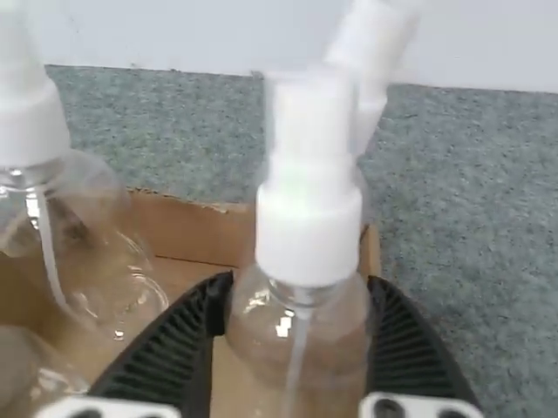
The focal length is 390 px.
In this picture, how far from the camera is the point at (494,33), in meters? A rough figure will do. 0.36 m
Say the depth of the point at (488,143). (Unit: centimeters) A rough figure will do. 33 cm
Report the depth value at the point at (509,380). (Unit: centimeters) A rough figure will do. 21 cm
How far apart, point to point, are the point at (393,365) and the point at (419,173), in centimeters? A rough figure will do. 24 cm
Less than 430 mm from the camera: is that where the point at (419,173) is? yes
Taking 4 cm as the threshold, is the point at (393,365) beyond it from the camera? yes
